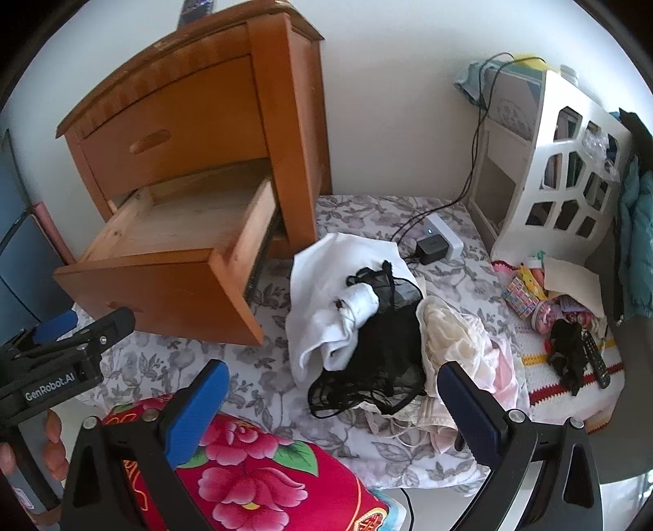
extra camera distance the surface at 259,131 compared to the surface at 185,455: 21 cm
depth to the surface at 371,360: 26 cm
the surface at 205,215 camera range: 41 cm
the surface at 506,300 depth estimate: 44 cm
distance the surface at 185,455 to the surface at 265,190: 32 cm
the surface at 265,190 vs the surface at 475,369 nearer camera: the surface at 475,369
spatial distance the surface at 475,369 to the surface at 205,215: 48 cm
